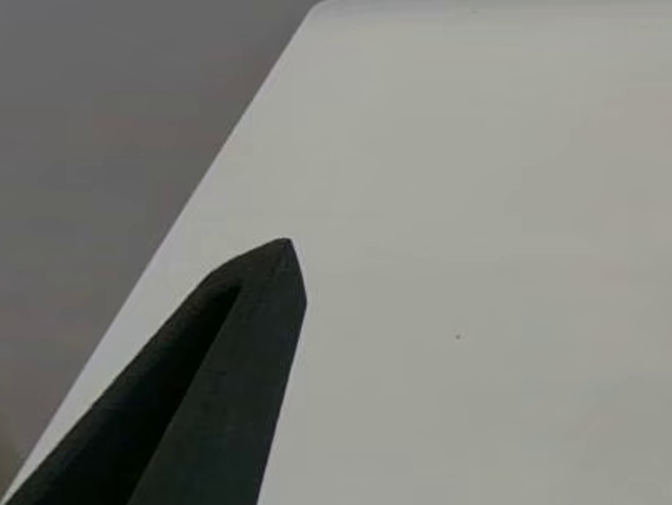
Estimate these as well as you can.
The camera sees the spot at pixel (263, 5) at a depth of 0.792 m.
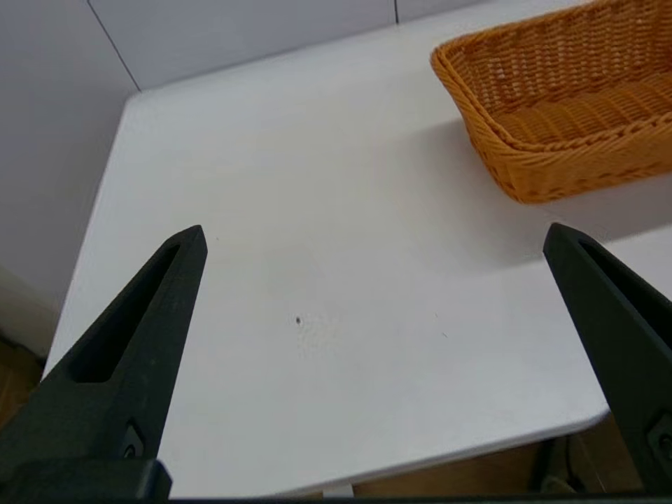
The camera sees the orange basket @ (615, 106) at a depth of 0.442 m.
